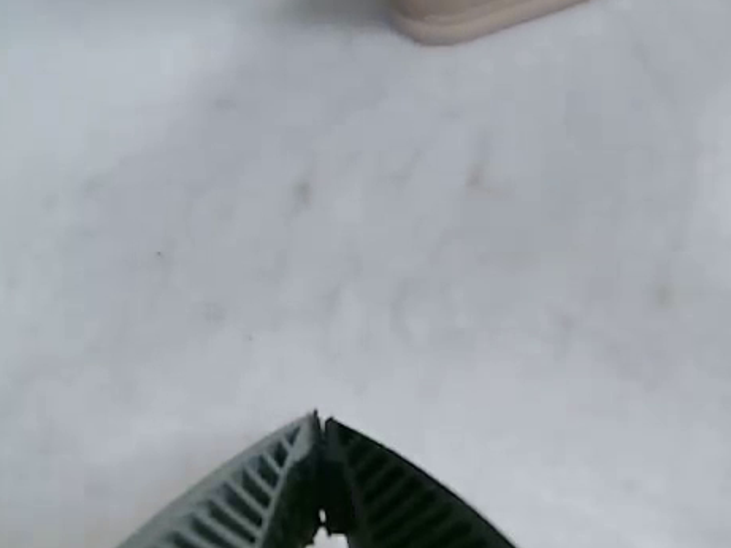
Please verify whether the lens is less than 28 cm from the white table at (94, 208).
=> Yep
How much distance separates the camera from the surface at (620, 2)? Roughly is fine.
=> The surface at (620, 2) has a depth from the camera of 17 cm.
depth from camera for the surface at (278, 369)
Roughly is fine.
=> From the viewpoint of this photo, the surface at (278, 369) is 15 cm away.
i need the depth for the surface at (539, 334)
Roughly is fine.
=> The depth of the surface at (539, 334) is 15 cm.
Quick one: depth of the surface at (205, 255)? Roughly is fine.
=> Along the camera's viewing axis, the surface at (205, 255) is 17 cm out.
